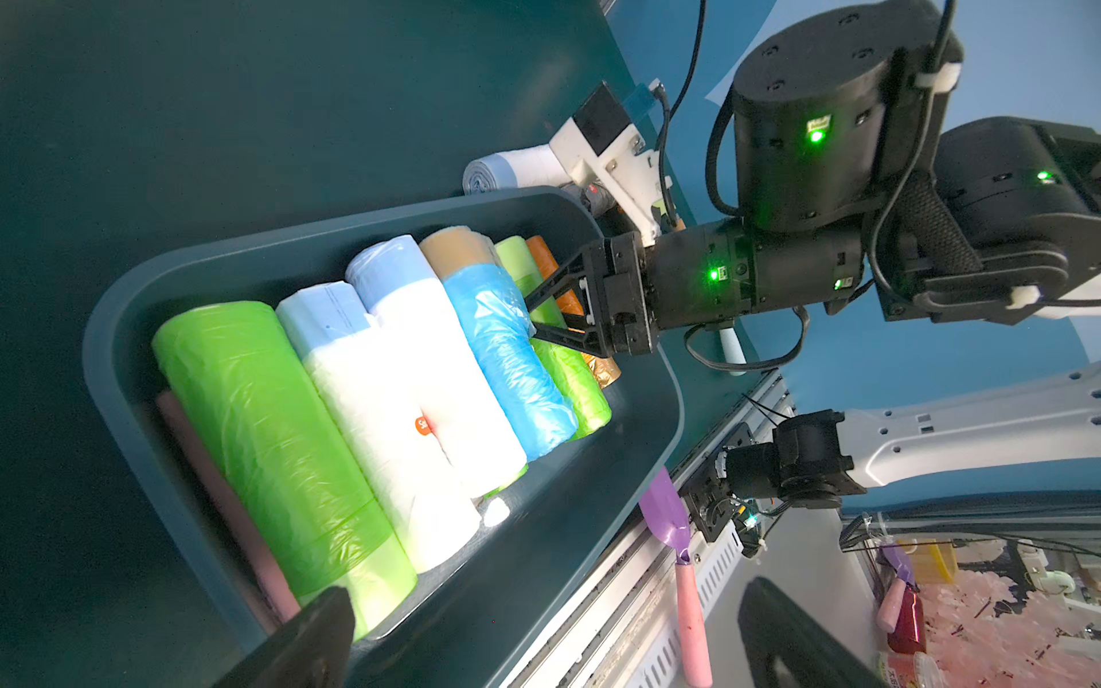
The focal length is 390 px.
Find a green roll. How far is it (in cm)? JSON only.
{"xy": [227, 359], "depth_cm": 15.7}
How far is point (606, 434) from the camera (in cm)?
38.9
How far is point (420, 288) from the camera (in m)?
0.22
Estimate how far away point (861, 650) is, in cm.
61.3
